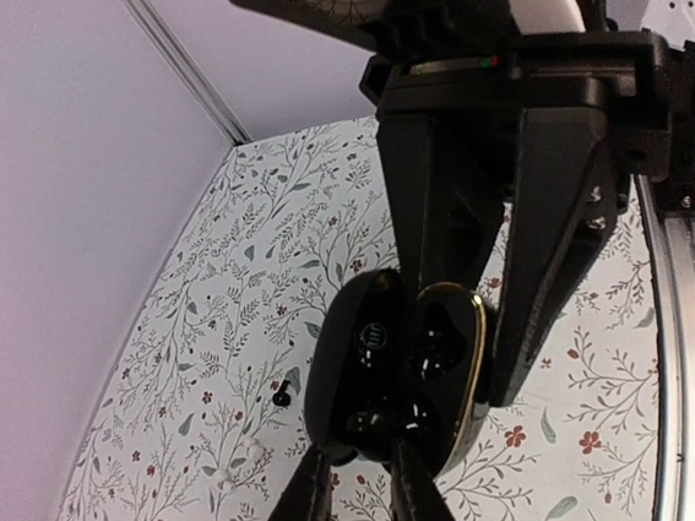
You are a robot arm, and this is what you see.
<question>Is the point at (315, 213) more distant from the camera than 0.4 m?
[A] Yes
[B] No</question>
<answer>[A]</answer>
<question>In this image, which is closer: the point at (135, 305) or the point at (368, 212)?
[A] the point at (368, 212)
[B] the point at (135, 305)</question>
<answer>[A]</answer>
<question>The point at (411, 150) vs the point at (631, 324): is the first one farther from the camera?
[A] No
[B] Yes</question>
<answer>[A]</answer>
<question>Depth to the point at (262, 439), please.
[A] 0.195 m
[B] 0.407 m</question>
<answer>[B]</answer>
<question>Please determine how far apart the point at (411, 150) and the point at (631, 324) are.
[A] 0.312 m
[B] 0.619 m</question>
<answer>[A]</answer>
